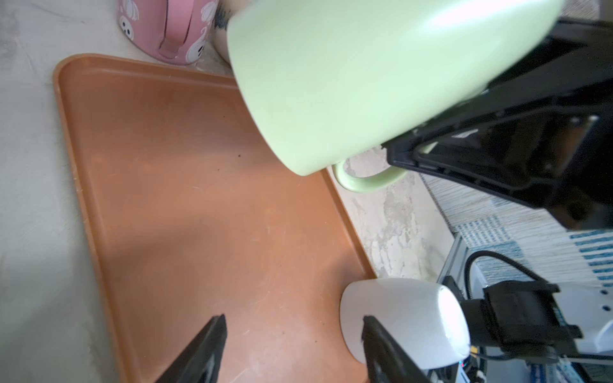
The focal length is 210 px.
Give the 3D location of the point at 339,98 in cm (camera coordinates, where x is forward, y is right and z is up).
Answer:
(8.3, 1.8, 3.1)

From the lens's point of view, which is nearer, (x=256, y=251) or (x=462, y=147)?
(x=462, y=147)

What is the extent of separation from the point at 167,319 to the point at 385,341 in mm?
155

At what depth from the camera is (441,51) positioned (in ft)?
0.25

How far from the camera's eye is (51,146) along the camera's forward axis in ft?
0.52

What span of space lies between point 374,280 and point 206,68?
1.070 ft

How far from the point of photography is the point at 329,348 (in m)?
0.22

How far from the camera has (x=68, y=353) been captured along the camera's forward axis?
127 mm

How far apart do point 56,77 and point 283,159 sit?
20.2 cm

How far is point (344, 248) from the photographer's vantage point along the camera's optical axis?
0.968 feet

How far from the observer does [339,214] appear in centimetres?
31.7

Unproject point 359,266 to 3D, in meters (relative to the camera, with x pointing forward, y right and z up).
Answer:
(0.300, 0.091, -0.107)

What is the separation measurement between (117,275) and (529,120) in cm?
25.3

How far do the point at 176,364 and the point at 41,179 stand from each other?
17.2 cm

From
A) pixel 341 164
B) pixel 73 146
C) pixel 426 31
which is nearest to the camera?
pixel 426 31

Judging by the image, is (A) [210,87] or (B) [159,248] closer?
(B) [159,248]

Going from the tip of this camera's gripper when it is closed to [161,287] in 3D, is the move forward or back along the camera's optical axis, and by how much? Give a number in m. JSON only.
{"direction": "forward", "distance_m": 0.067}

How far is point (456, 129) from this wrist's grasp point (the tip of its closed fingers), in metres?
0.11

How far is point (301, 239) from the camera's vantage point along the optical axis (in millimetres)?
257

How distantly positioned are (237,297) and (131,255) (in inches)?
3.50

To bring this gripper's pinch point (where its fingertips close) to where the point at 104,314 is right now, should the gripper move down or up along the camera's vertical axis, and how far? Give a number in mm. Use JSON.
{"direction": "down", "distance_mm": 24}

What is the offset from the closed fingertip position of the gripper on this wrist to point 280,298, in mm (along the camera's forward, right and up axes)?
(119, -13, -55)

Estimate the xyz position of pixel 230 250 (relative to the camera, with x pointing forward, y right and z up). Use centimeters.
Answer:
(20.3, -6.0, -5.8)

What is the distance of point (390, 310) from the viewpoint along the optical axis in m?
0.21

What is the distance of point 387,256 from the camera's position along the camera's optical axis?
1.167 feet

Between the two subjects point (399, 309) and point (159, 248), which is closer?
point (159, 248)

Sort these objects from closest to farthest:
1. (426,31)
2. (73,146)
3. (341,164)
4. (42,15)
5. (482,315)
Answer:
(426,31) < (341,164) < (73,146) < (42,15) < (482,315)
